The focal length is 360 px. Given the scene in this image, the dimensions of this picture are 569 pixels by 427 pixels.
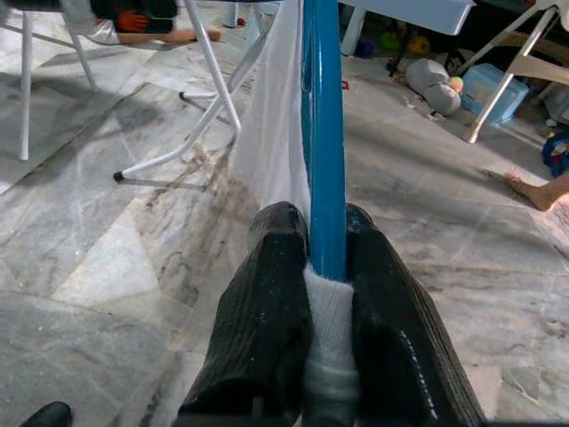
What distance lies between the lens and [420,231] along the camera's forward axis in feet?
4.018

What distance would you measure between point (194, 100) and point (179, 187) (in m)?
0.465

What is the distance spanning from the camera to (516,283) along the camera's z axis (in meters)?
1.167

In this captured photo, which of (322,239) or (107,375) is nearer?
(322,239)

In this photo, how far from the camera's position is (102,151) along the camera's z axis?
3.861 ft

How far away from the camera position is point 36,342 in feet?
2.602

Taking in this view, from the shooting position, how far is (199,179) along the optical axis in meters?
1.180

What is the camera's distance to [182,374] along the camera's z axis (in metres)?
0.804

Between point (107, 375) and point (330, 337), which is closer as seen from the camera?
point (330, 337)

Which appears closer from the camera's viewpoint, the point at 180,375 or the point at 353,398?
the point at 353,398

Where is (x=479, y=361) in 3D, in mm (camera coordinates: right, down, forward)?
(522, 405, 962)

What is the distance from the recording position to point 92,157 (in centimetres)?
115.5

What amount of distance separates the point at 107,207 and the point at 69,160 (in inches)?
9.01

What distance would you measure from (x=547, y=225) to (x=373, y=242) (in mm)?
1651

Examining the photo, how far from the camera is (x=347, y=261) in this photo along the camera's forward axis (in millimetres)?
70

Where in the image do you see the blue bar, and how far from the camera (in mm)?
(323, 133), 77 mm

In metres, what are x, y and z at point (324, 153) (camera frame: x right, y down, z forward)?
(0.009, -0.011, 0.075)

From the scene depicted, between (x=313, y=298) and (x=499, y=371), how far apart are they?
3.719 feet
